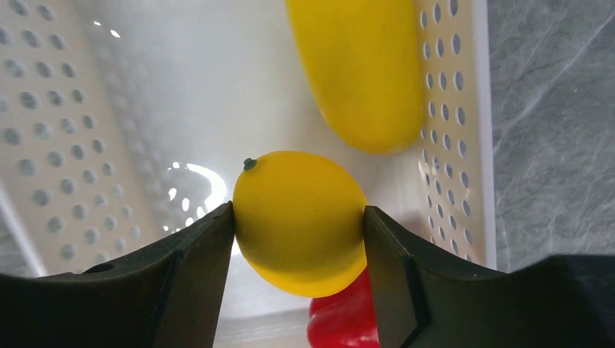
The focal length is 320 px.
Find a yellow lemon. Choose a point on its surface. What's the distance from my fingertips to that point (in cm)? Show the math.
Where the fingertips would meet: pixel (300, 212), depth ≈ 14.9 cm
Yellow lemon: pixel (299, 202), depth ≈ 13.4 cm
Ahead = object depth - fingertip depth = 13.4 - 14.9 = -1.5 cm
Right of the fingertips ≈ 0.0 cm
Down from the fingertips ≈ -0.6 cm
Total distance = sqrt(ahead^2 + right^2 + down^2) = sqrt((-1.5)^2 + 0.0^2 + (-0.6)^2) = 1.6 cm
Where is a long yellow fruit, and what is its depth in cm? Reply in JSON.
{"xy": [355, 34], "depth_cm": 14.1}
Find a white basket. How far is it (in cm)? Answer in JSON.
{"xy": [191, 99], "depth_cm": 20.1}
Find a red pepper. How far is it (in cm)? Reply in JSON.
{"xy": [342, 328], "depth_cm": 18.8}
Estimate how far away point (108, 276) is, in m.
0.064
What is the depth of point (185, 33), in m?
0.190
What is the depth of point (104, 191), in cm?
18.7
